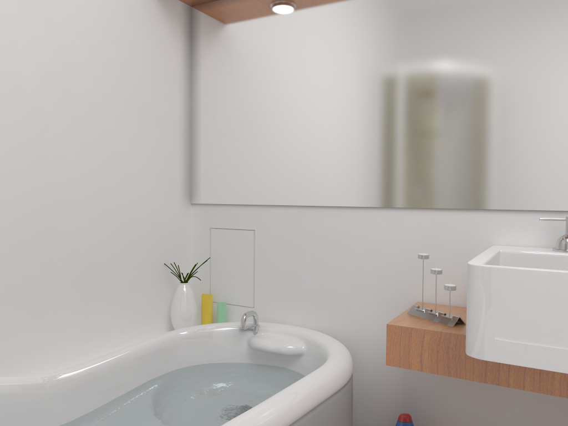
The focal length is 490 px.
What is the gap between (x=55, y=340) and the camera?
1.66 m

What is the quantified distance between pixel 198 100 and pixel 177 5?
1.35 feet

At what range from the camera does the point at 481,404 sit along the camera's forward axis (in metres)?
1.65

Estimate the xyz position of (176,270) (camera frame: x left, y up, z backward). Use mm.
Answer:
(475, -253, -2166)

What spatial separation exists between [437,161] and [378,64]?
1.38 feet

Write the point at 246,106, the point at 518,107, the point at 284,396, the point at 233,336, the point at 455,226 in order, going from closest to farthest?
the point at 284,396 < the point at 518,107 < the point at 455,226 < the point at 233,336 < the point at 246,106

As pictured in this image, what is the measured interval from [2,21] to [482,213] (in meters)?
1.62

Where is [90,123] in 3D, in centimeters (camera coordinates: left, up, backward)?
(69, 32, -176)

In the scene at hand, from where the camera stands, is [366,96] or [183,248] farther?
[183,248]

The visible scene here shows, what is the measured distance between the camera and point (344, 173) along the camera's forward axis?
73.5 inches

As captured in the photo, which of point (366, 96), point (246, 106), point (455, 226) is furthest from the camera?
point (246, 106)

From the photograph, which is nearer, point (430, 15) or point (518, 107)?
point (518, 107)

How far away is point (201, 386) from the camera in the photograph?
1.65 meters

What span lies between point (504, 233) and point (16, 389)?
1513mm

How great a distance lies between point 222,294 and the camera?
7.14ft

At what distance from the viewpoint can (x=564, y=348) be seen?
1051 mm

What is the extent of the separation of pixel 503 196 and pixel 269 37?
3.61ft

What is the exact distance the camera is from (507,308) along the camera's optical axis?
43.5 inches

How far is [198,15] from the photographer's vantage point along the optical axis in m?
2.19

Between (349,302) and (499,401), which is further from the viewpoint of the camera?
(349,302)

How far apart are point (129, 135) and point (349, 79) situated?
87cm

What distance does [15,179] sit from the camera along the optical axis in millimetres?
1520

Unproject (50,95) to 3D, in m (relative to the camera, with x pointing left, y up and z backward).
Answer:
(0.77, 0.39, -1.62)
